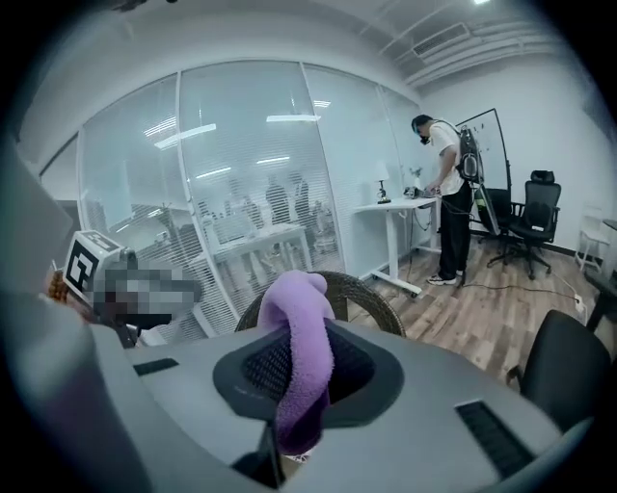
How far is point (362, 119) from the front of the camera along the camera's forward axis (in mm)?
1243

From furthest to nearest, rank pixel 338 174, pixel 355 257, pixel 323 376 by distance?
pixel 355 257 → pixel 338 174 → pixel 323 376

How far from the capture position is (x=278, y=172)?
107.0 cm

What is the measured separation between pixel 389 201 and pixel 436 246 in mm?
1214

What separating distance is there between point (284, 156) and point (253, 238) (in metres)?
0.713

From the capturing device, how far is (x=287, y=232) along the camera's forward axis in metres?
1.214

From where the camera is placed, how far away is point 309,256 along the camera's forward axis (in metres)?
1.341

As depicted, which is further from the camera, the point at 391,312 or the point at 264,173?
the point at 264,173

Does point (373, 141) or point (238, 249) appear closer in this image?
point (238, 249)

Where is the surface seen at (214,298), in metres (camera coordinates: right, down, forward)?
(-0.792, 0.413, 1.046)

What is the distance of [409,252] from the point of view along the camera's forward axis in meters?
1.876

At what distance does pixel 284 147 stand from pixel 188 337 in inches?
70.88

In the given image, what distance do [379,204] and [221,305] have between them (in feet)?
5.445

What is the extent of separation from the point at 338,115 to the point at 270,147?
81.7cm

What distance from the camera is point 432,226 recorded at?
166.6cm

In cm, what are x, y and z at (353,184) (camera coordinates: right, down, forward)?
(42.6, -64.3, 134.7)

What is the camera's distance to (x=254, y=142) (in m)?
0.940

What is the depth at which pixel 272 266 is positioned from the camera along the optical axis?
1223 mm

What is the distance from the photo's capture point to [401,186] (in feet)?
5.282

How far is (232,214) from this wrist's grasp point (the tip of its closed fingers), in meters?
1.124

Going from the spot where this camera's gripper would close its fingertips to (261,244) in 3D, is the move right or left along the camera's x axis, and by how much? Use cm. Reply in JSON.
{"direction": "left", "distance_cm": 38.8}

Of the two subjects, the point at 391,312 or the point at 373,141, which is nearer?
the point at 391,312

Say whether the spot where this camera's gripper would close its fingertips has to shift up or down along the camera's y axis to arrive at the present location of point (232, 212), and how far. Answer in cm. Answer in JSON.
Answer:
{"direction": "up", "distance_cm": 33.1}

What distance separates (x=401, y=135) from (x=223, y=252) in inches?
99.27

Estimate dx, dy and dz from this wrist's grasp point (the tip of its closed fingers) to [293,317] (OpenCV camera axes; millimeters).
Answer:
(-4, -9, -18)

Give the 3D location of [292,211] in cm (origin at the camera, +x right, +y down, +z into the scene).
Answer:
(-14.8, -31.4, 118.8)

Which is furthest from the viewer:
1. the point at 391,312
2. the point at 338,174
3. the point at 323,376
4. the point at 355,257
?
the point at 355,257
